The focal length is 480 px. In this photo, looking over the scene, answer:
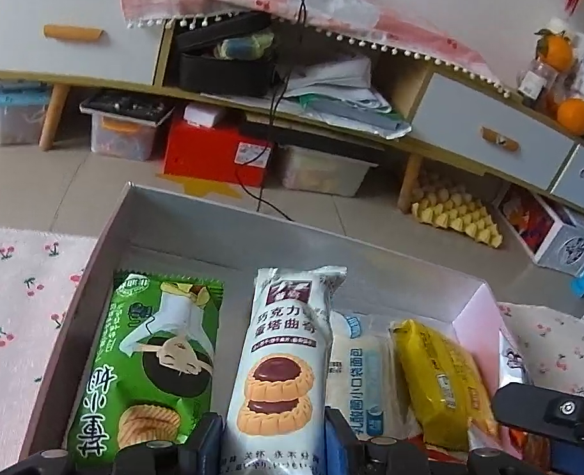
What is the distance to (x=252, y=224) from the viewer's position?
0.283 meters

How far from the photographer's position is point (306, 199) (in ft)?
3.581

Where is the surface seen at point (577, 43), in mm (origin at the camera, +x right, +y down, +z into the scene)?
(809, -584, 1104)

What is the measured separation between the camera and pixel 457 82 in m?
0.961

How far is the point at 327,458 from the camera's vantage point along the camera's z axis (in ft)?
0.394

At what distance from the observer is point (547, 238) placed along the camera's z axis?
1.233 meters

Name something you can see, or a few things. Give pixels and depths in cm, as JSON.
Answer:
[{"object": "low cabinet", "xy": [69, 36], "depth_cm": 78.8}, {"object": "white-blue bread packet", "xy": [359, 370], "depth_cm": 23.5}, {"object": "red box", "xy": [216, 146], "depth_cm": 98.4}, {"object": "green biscuit packet", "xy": [146, 363], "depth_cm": 16.8}, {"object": "open box", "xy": [171, 223], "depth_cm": 27.4}, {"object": "yellow packet", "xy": [440, 383], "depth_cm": 24.3}]

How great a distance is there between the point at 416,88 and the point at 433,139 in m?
0.127

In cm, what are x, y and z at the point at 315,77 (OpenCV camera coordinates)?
(5.0, -34.0, 97.1)

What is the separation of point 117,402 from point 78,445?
2.1 cm

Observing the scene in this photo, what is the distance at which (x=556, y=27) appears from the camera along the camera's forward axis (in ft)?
3.509

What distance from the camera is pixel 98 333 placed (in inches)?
7.40

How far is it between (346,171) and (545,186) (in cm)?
55.7

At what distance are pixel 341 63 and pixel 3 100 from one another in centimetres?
73.0

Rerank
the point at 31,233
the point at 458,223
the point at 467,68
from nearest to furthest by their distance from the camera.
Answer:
the point at 31,233 < the point at 467,68 < the point at 458,223

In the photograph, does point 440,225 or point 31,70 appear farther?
point 440,225

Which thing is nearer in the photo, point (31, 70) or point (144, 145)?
point (31, 70)

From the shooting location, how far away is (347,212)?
1.101 meters
